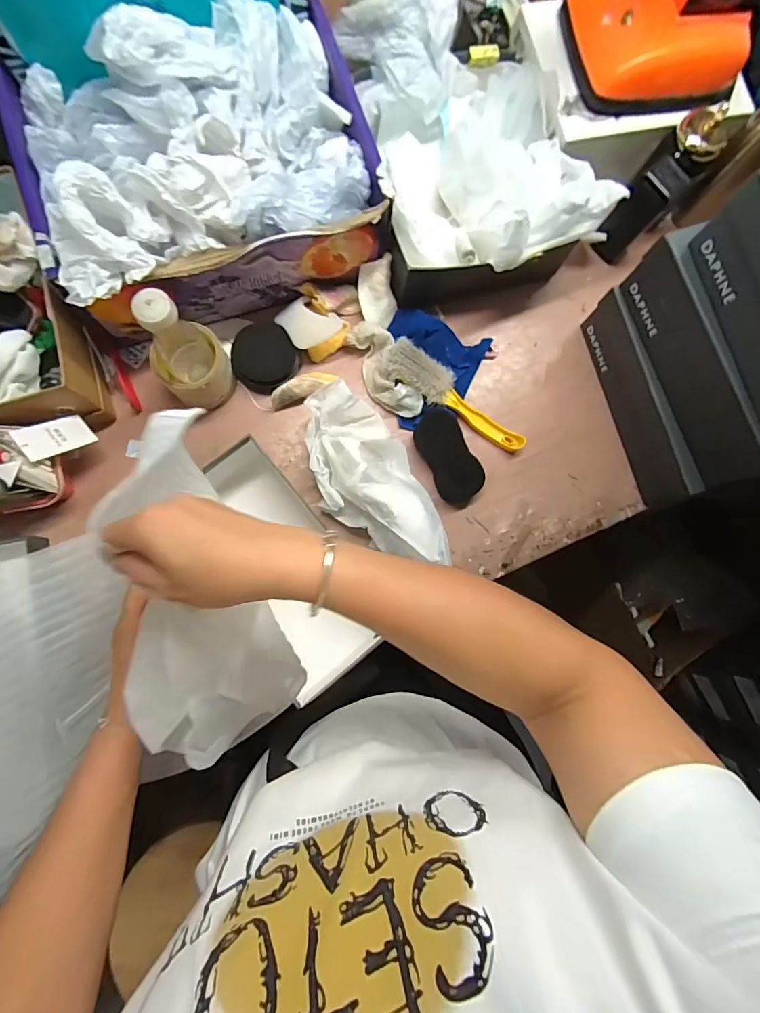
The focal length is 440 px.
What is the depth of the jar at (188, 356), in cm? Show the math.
Edge pixels: (134, 293), (225, 402)
True size: about 17.1 cm
Size in the image = sqrt((225 - 134)^2 + (402 - 293)^2) = 142 px
Depth = focal length * true size / size in the image = 440 * 17.1 / 142 = 53.0 cm
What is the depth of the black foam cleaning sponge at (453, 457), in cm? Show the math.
Edge pixels: (423, 411), (471, 501)
True size: about 14.3 cm
Size in the image = sqrt((471 - 423)^2 + (501 - 411)^2) = 102 px
Depth = focal length * true size / size in the image = 440 * 14.3 / 102 = 61.7 cm
